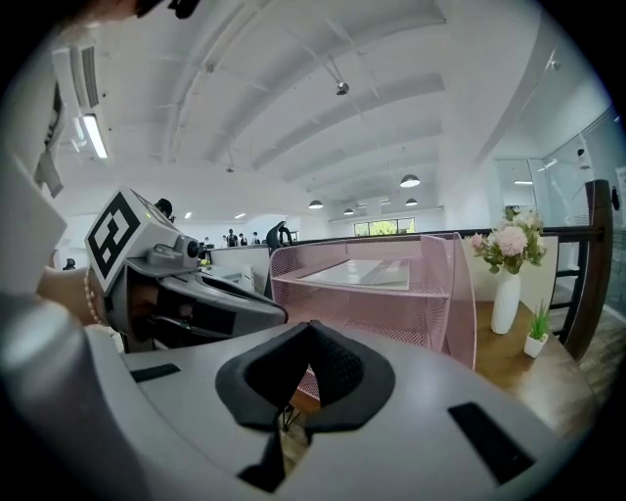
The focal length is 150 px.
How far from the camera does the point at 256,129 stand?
270.9cm

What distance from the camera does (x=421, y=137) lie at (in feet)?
8.93

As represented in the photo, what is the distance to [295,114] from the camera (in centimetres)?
246.1

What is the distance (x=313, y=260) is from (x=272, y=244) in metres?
0.55

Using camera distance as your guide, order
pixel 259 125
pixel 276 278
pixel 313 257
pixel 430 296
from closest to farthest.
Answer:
pixel 430 296
pixel 276 278
pixel 313 257
pixel 259 125

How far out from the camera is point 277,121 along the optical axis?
2.59m

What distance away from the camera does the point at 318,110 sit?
2.38 meters

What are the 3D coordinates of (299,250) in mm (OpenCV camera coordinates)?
(-23, 6, 288)

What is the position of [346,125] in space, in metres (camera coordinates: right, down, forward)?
(0.808, -2.804, 2.774)

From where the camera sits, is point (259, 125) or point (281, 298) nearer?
point (281, 298)

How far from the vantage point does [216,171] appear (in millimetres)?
3924

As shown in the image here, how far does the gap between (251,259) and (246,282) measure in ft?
0.71

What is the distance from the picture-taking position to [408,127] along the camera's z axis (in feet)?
8.32

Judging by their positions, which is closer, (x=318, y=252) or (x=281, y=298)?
(x=281, y=298)

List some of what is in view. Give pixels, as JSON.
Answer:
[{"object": "notebook", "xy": [367, 273]}, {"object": "organizer", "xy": [440, 314]}]

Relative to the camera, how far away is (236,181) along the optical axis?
14.598 feet

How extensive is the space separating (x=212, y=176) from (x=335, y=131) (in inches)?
153.70

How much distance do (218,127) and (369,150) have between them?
3.80 meters
